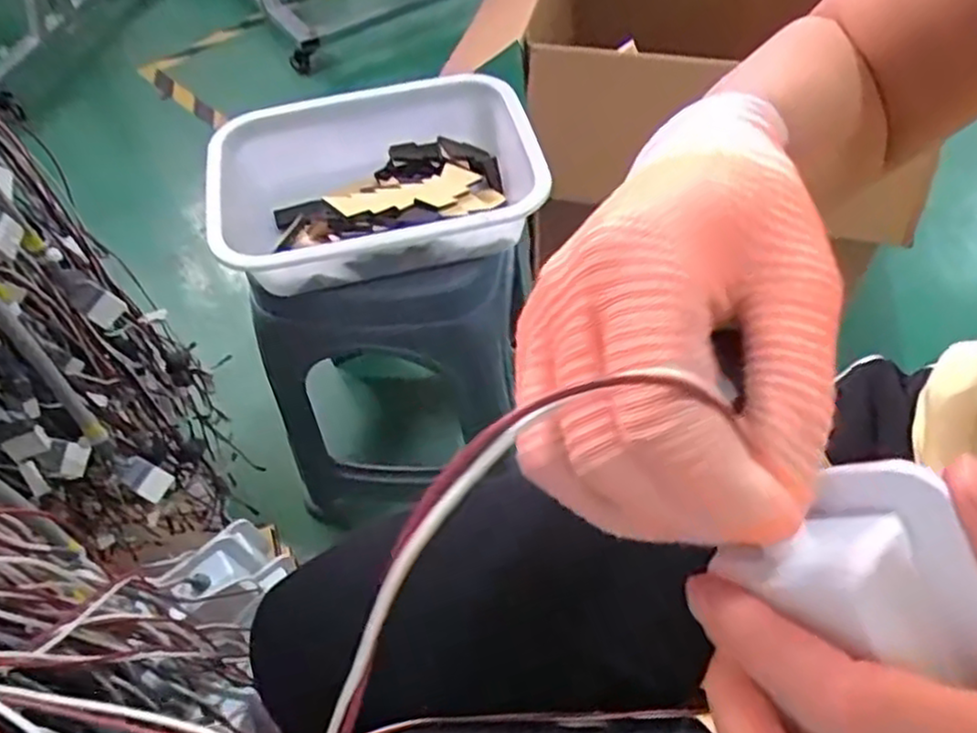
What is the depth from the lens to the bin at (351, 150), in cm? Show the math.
Opposite edges: (204, 219), (543, 152)
Actual size across the line of sight ~ 36.2 cm
Size in pixels = sqrt((543 - 204)**2 + (219 - 152)**2) = 346 px
Focal length ~ 720 px
Distance from the camera = focal length * actual size / size in pixels = 720 * 36.2 / 346 = 75.3 cm
